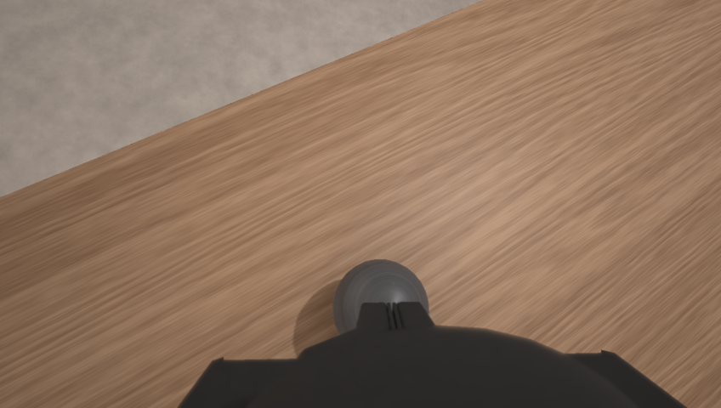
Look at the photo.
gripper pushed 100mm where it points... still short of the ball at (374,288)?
No.
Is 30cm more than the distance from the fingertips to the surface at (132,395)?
Yes.
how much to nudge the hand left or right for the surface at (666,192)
About 24.6cm to the right.
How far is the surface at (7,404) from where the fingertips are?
About 22.1cm.
